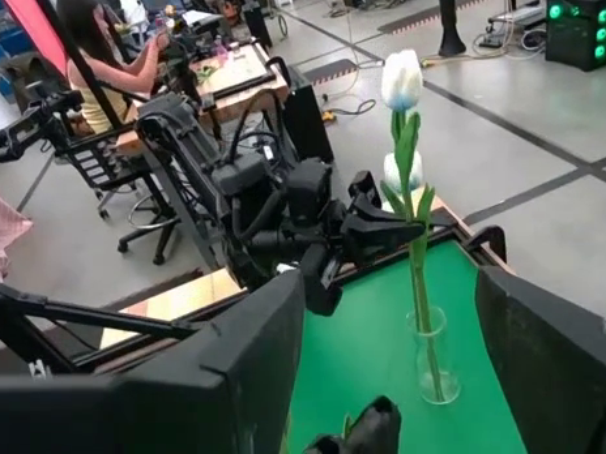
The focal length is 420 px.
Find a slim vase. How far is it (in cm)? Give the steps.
Position in the image: (438, 382)
Endpoints: (414, 360), (449, 353)
Apparent size = sqrt((449 - 414)^2 + (360 - 353)^2) = 36 px
Physical size: about 4.6 cm
Distance = focal length * physical size / apparent size = 420 * 4.6 / 36 = 53.7 cm
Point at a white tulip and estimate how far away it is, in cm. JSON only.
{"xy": [402, 71], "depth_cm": 34.6}
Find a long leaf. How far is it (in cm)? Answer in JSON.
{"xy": [397, 200], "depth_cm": 47.6}
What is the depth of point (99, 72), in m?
1.86
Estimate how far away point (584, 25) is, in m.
3.02
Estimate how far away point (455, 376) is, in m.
0.57
